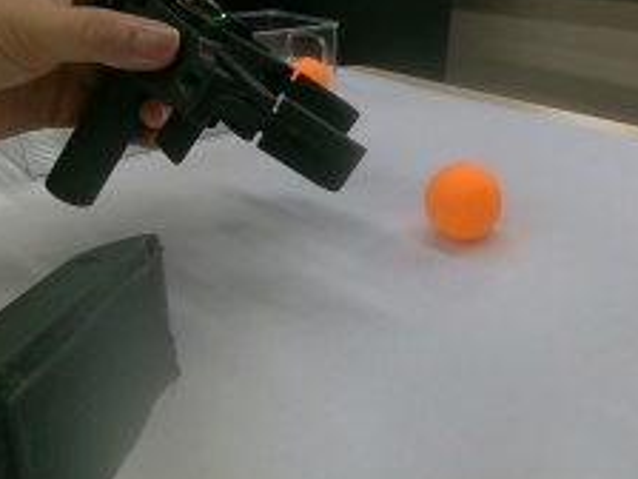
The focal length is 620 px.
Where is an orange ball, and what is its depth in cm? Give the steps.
Location: (459, 192)
Edges: (425, 202), (502, 202)
Apparent size = 502 - 425 = 77 px
Actual size ≈ 3.8 cm
Depth = focal length × actual size / apparent size = 620 × 3.8 / 77 = 30.6 cm
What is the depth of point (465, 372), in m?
0.23
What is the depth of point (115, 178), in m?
0.40
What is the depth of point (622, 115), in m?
1.65
